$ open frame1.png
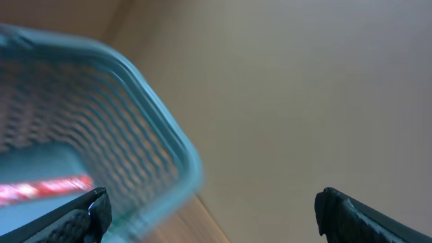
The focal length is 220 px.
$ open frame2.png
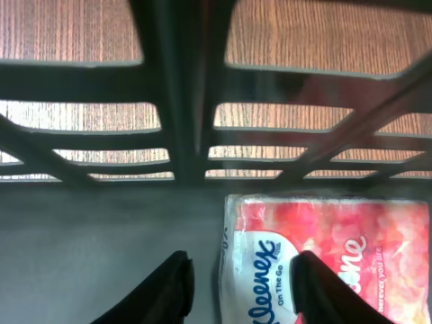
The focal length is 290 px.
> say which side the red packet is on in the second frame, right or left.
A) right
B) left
A)
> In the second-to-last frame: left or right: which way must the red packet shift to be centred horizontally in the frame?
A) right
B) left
A)
